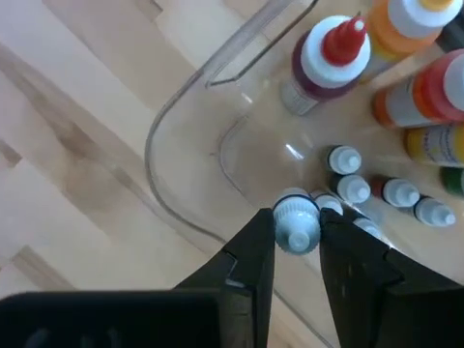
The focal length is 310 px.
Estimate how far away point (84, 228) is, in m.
0.226
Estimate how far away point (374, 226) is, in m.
0.199
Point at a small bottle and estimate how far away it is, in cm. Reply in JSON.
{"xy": [394, 189], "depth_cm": 19.9}
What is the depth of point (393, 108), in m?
0.199
